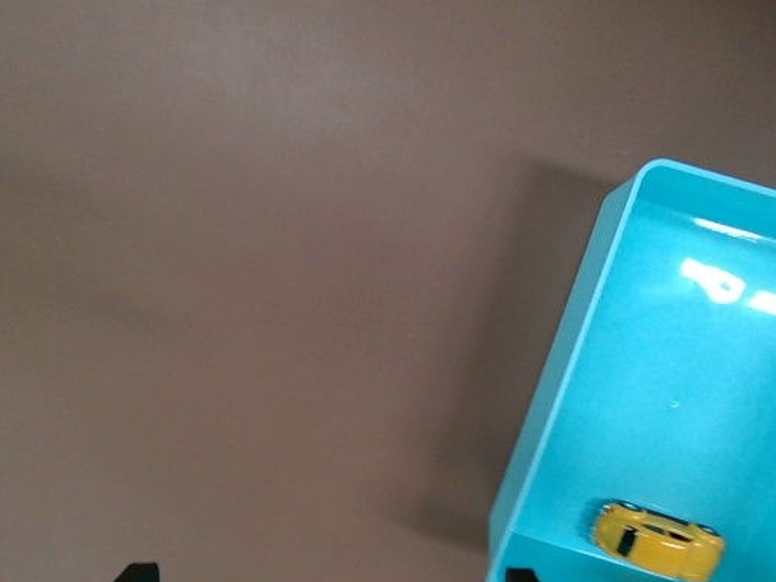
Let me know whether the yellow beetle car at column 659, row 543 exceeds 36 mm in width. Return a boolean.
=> true
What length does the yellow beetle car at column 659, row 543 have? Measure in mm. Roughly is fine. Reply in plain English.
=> Around 103 mm, longest side.
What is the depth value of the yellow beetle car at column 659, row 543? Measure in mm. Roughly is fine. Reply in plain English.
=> Roughly 478 mm.
